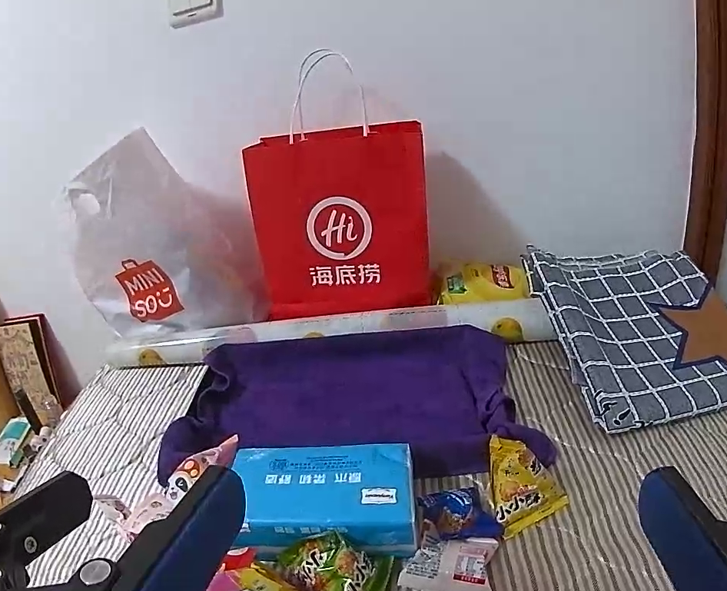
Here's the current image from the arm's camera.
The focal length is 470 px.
the spot at x=158, y=41 observed depth (cm): 62.5
distance camera to the spot at x=692, y=464 (cm): 36.1
depth at the spot at x=326, y=33 (cm): 61.4
the spot at x=455, y=157 camera range (cm): 67.8
the spot at x=496, y=332 depth (from camera) (cm): 58.2
